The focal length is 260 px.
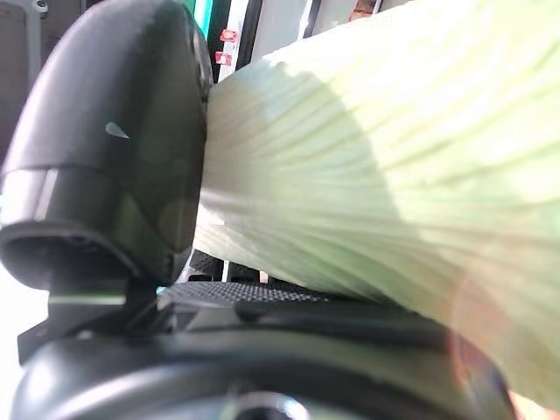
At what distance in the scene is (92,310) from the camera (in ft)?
0.17
